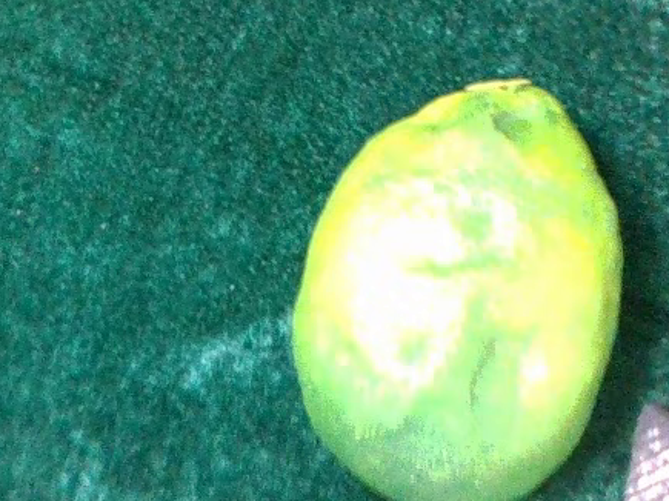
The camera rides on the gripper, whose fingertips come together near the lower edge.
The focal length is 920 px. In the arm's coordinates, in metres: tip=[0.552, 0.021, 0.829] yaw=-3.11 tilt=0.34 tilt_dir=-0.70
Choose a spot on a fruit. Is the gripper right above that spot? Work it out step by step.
Fruit: pixel (457, 303)
Going straight down, the gripper lands at: (326, 375)
Offset right in the picture ≈ 0.022 m
Offset up in the picture ≈ 0.016 m
Picture right, in the arm's axes = (cos(yaw), sin(yaw)) = (cos(-3.11), sin(-3.11)) = (-1.000, -0.032)
Picture up, in the arm's axes = (-sin(yaw), cos(yaw)) = (0.032, -1.000)
Move = offset right · picture right + offset up · picture up = 0.022 · (-1.000, -0.032) + 0.016 · (0.032, -1.000) = (-0.021, -0.017) m
New position = tip + move = (0.552, 0.021) + (-0.021, -0.017) = (0.531, 0.004) m
Distance to move = √((-0.021)² + (-0.017)²) = 0.027 m
Lined up (within 0.02 m)? 0.027 ≥ 0.02, so no
